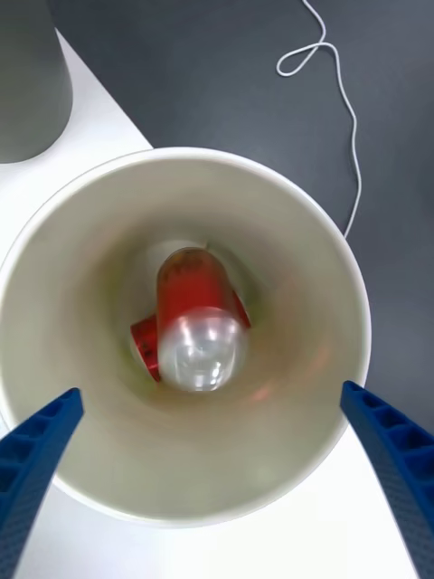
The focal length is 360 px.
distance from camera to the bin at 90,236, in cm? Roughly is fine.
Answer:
Approximately 25 centimeters.
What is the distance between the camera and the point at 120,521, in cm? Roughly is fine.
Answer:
I'd estimate 41 centimeters.
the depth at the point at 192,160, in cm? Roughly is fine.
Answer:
I'd say 19 centimeters.
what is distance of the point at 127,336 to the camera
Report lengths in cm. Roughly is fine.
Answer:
Somewhere near 37 centimeters.
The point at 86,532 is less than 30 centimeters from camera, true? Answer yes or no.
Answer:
no
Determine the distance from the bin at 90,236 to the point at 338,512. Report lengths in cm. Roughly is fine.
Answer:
Best guess: 46 centimeters.
